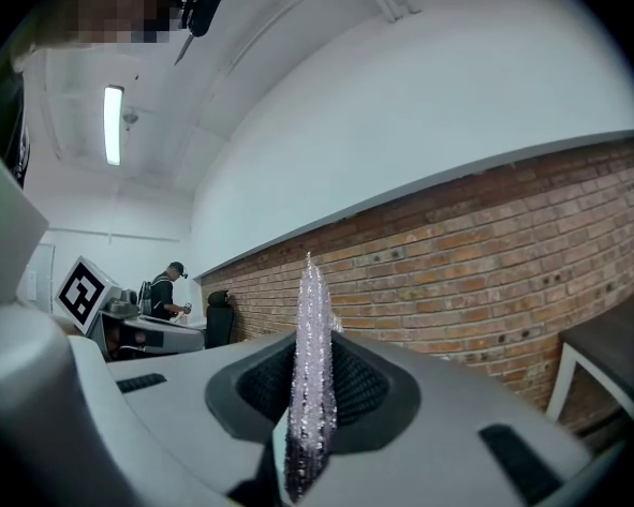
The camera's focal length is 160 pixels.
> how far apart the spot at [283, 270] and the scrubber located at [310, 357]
3.4 feet
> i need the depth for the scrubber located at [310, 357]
0.2 feet
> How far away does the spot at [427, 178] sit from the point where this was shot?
1.6 feet
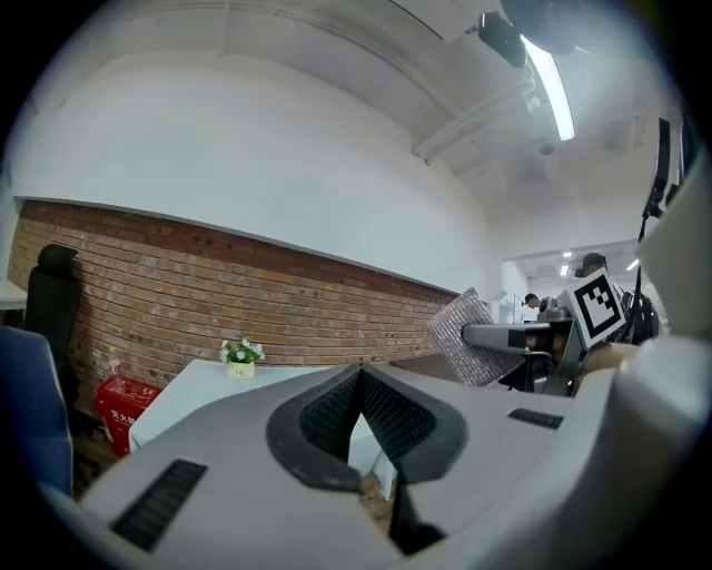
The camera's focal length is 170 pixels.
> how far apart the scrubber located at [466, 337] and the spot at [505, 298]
11.3 feet
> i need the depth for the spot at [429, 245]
4.6 feet
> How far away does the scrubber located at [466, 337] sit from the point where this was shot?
0.6 feet
